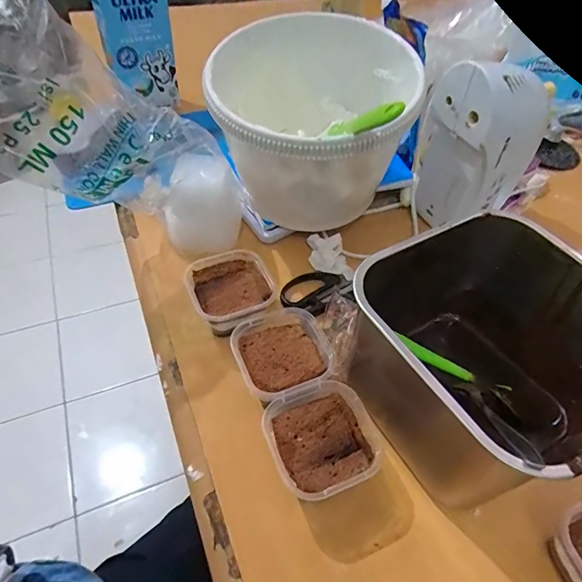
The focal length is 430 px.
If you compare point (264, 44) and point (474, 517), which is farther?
point (264, 44)

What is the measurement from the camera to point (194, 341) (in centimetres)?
42.1

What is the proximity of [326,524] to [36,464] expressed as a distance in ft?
3.651

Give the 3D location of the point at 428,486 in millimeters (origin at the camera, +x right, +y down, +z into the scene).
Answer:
(107, 152, 332)

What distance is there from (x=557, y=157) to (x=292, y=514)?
0.646 m

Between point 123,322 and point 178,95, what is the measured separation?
3.079 feet

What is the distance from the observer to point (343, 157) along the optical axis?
371mm

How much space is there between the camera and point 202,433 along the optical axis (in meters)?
0.356

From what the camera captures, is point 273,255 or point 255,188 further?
point 273,255

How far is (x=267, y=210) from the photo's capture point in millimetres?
475

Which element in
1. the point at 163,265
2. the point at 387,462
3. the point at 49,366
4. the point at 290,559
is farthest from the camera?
the point at 49,366

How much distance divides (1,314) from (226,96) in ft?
5.110

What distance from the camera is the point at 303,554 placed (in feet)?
0.988

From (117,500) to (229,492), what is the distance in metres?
0.840

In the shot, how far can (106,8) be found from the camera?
580 mm

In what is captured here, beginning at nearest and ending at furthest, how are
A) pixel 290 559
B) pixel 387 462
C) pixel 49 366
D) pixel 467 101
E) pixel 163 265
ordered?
pixel 290 559 < pixel 387 462 < pixel 467 101 < pixel 163 265 < pixel 49 366

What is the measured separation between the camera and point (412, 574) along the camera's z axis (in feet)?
0.978

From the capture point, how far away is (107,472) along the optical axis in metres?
1.038

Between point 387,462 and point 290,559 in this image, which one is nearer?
point 290,559

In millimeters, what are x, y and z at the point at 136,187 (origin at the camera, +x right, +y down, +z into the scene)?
(-189, -127, 525)

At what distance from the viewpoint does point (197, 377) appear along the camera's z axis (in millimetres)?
392

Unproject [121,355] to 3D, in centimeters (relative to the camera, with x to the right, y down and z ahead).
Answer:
(-57.6, 21.9, 145.6)

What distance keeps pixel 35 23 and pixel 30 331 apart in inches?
48.17
